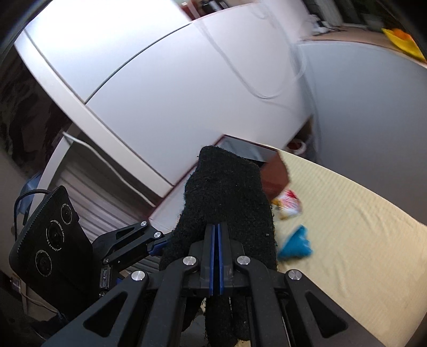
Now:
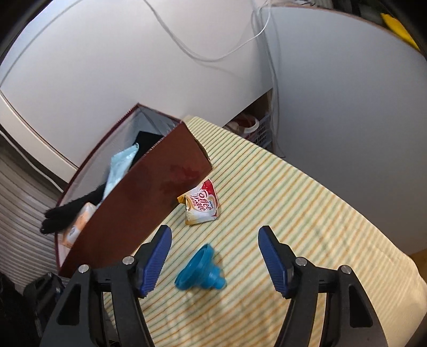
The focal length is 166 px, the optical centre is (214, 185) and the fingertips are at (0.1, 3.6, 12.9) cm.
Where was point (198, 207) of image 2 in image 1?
[288, 206]
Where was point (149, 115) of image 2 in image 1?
[233, 143]
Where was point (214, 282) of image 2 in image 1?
[306, 251]
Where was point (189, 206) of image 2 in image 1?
[282, 206]
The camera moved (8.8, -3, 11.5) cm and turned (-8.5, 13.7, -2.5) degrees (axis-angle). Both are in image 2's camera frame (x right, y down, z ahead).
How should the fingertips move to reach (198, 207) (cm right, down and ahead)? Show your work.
In image 1: (288, 206)
Lens distortion: too large to triangulate
Depth by eye ≈ 22.0 cm
Right of the camera = (x − centre x) × depth / focal length = (198 − 214) × 22.0 / 166 = -2.1 cm
Down from the camera = (y − centre y) × depth / focal length = (207 − 185) × 22.0 / 166 = 2.9 cm
From the fingertips = (right, down, depth) − fingertips = (-2.1, 2.9, 22.0) − (0.1, 3.6, 12.9) = (-2.2, -0.7, 9.1) cm
Is that point where the fingertips would close? no
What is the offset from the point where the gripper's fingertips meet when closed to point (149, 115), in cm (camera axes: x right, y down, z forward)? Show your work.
In image 1: (233, 143)
Lens distortion: too large to triangulate
Depth by eye ≈ 27.8 cm
Right of the camera ≈ -12.4 cm
Down from the camera ≈ -13.3 cm
From the fingertips = (right, down, depth) − fingertips = (-12.4, -13.3, 27.8) − (0.1, 3.6, 12.9) = (-12.5, -16.9, 14.9) cm
Is that point where the fingertips would close? no
